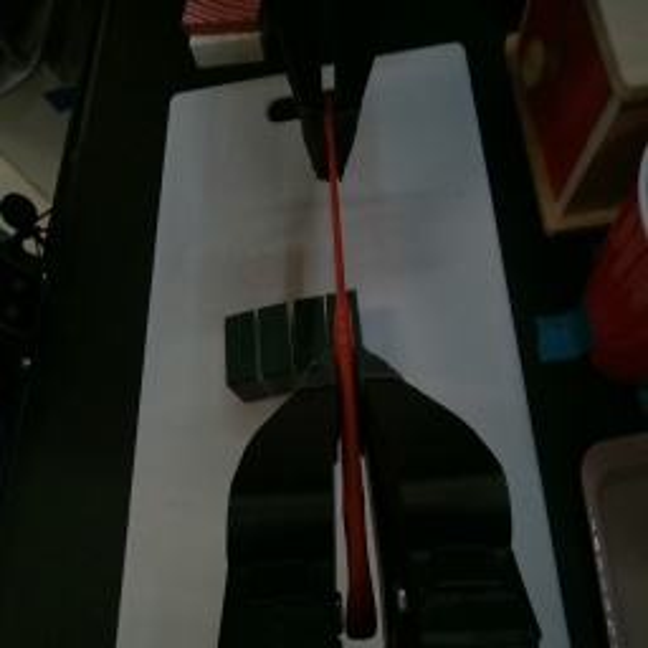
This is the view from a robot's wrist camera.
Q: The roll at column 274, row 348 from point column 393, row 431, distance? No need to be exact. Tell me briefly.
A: They're about 6 inches apart.
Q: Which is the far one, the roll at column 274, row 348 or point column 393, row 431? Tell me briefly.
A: I'd go with the roll at column 274, row 348.
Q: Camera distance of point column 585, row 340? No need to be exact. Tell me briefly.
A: It's about 10 inches away.
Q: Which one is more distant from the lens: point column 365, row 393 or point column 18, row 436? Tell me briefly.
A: Point column 18, row 436 lies farther out.
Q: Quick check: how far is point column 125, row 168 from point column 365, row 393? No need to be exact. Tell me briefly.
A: 13 inches or so.
